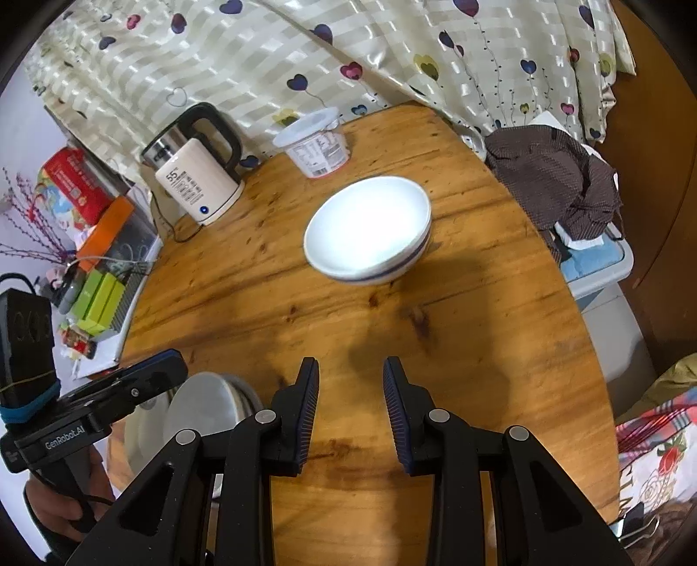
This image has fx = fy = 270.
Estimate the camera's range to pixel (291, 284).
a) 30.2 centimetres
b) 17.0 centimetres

a

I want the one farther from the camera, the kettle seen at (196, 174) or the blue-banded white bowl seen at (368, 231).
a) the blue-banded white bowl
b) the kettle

b

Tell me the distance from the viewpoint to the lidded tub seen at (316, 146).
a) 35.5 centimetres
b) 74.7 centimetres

a

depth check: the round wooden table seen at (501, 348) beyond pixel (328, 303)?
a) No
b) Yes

a

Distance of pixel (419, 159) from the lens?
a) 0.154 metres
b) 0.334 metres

b

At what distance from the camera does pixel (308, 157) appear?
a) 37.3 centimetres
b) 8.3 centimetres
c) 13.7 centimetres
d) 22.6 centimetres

a

